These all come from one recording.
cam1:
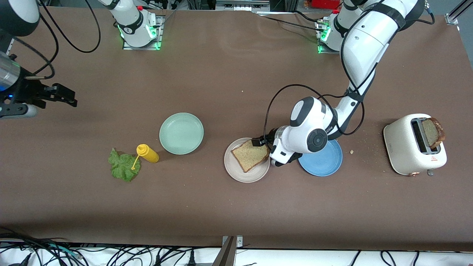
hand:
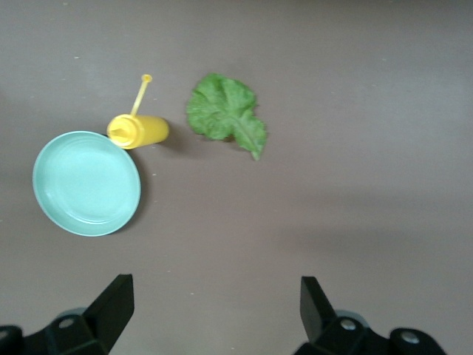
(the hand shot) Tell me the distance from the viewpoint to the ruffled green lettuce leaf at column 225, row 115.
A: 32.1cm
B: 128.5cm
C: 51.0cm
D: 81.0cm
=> C
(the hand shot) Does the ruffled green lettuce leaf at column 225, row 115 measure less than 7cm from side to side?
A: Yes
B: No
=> B
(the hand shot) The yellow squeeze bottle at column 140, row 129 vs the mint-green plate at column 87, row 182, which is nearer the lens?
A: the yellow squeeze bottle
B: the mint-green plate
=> A
